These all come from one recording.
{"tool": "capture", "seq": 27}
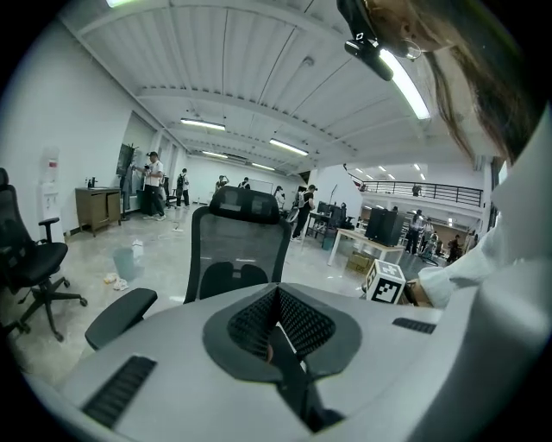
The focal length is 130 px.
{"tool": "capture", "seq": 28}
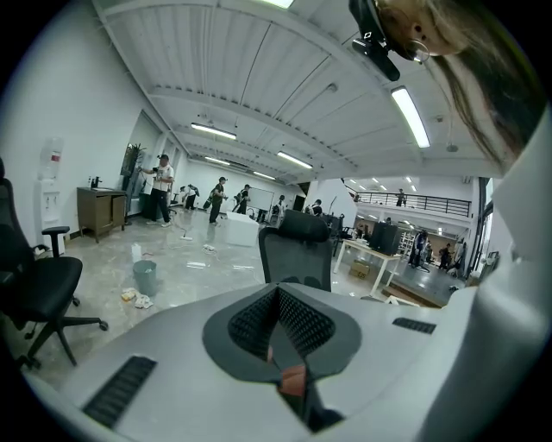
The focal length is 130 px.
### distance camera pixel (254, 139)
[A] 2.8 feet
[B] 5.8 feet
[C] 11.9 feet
C

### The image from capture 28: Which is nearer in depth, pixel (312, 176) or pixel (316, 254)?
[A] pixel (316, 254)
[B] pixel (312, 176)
A

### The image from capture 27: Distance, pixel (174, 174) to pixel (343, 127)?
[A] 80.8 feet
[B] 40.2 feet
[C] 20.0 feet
C

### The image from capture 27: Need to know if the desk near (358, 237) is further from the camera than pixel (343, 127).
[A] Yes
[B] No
B

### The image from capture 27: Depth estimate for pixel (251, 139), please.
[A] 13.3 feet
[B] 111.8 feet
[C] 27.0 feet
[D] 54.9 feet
A

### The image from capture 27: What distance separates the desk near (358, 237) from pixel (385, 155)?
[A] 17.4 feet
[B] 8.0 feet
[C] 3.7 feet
B

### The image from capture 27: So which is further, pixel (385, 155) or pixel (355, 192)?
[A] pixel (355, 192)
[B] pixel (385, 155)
A

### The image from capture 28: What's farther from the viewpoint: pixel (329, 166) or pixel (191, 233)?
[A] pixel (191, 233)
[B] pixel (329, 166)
B

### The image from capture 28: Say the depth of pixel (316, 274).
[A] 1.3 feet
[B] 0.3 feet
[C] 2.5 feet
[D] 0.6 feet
C

